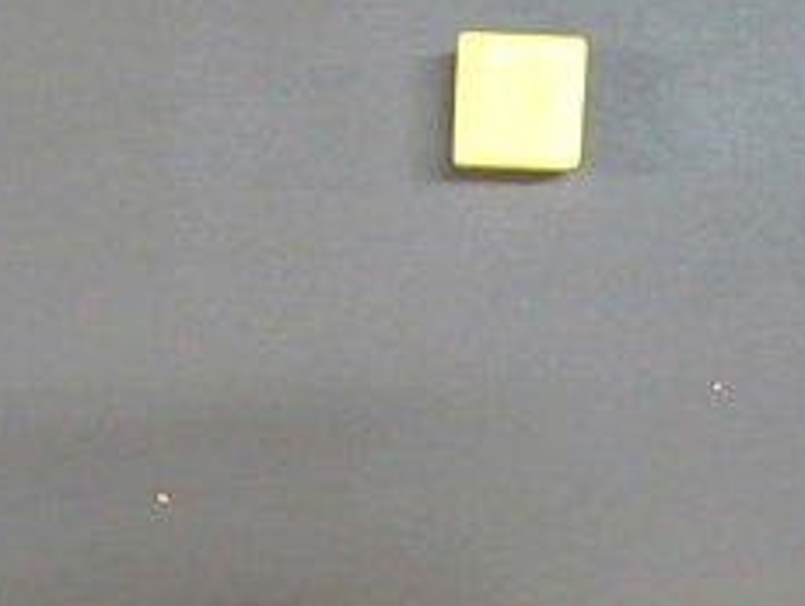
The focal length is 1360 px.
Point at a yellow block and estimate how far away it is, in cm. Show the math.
Pixel: (519, 82)
Opposite edges: (516, 171), (522, 38)
Apparent size = √((522 − 516)² + (171 − 38)²) = 133 px
Physical size ≈ 5.0 cm
Depth = focal length × physical size / apparent size = 1360 × 5.0 / 133 = 51.1 cm
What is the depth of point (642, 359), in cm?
58.2
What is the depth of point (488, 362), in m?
0.58
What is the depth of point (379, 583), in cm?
60.1
